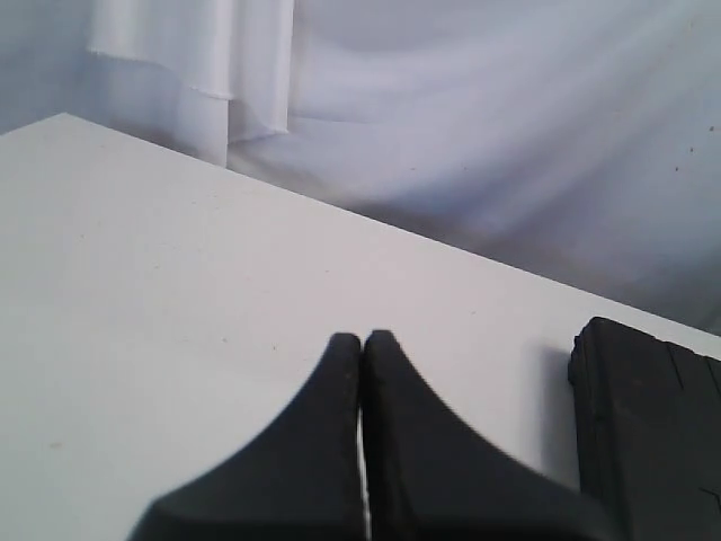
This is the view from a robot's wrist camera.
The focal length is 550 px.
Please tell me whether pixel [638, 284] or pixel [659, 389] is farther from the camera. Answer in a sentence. Pixel [638, 284], it's more distant.
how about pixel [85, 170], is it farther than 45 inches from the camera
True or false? false
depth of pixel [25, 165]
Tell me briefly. Roughly 24.5 inches from the viewpoint.
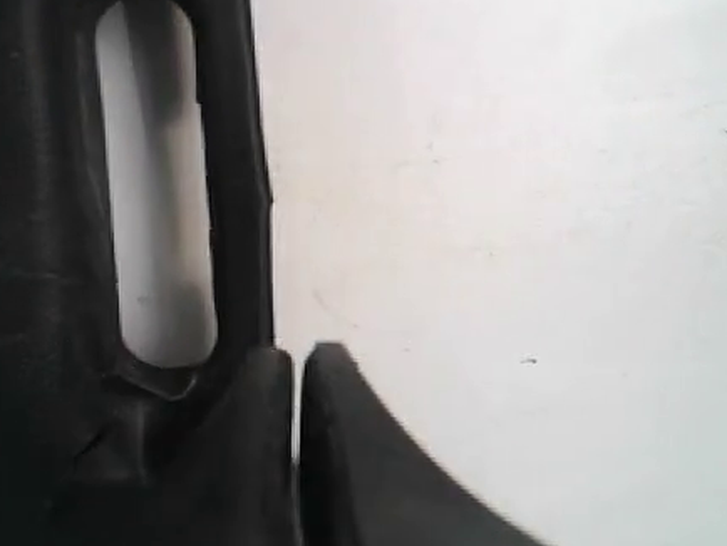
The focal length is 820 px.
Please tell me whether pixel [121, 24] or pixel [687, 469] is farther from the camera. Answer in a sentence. Pixel [687, 469], it's more distant.
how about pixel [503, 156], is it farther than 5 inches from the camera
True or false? true
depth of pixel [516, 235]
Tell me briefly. Roughly 9.6 inches from the viewpoint.
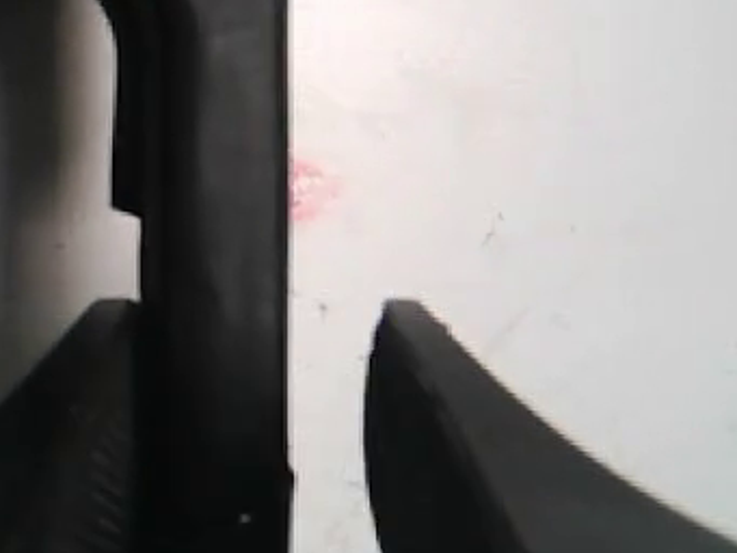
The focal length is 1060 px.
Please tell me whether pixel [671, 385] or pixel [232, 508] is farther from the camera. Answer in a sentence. Pixel [671, 385], it's more distant.
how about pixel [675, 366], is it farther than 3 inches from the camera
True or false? true
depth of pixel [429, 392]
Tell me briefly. Roughly 4.0 inches from the viewpoint.
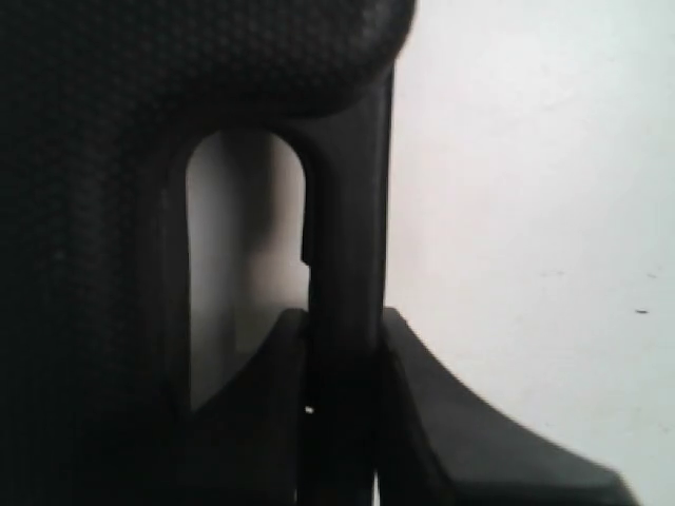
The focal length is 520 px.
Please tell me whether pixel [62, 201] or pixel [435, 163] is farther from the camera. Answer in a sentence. Pixel [435, 163], it's more distant.
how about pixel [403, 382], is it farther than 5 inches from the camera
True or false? false
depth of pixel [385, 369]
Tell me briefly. Roughly 3.6 inches from the viewpoint.
